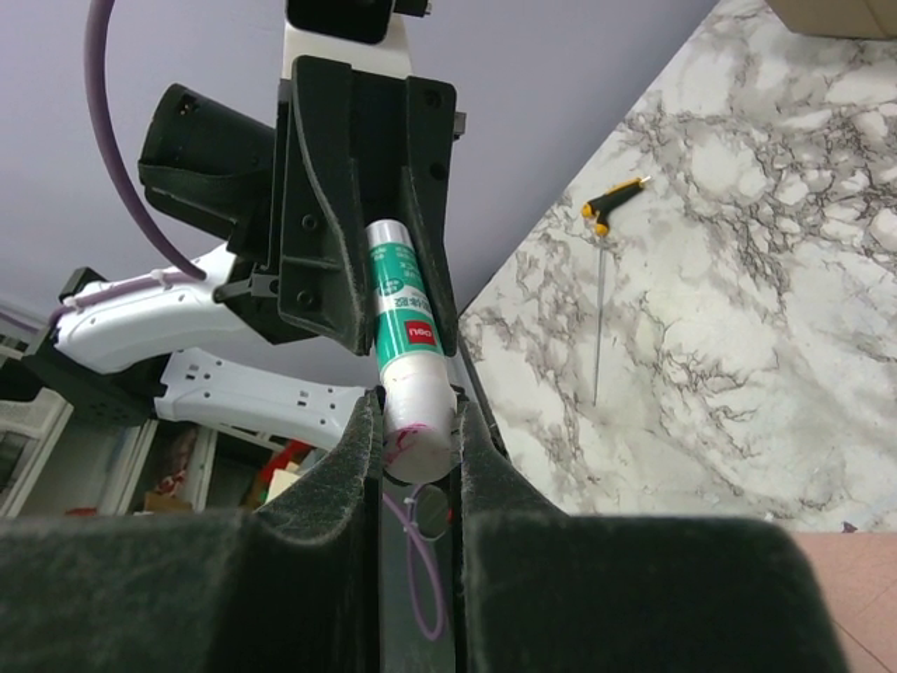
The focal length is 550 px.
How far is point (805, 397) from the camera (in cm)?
37.1
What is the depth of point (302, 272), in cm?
21.6
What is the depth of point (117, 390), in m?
0.466
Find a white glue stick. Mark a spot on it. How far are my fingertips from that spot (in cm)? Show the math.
Where the fingertips would meet: pixel (431, 412), depth ≈ 14.9 cm
White glue stick: pixel (418, 414), depth ≈ 13.1 cm
Forward = object depth - fingertip depth = 13.1 - 14.9 = -1.8 cm
Right of the fingertips ≈ -0.2 cm
Down from the fingertips ≈ -0.2 cm
Straight-line distance = √(forward² + right² + down²) = √((-1.8)² + (-0.2)² + (-0.2)²) = 1.8 cm
